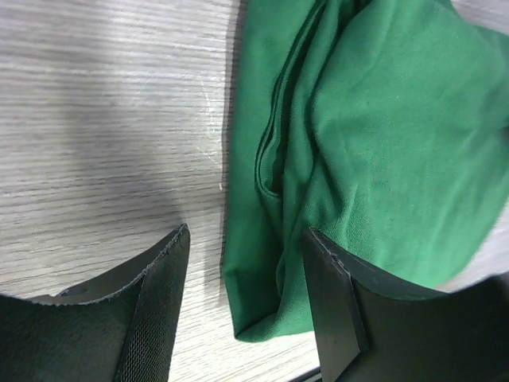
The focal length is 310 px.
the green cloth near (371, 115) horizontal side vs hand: right
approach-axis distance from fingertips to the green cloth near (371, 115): 4.4 centimetres
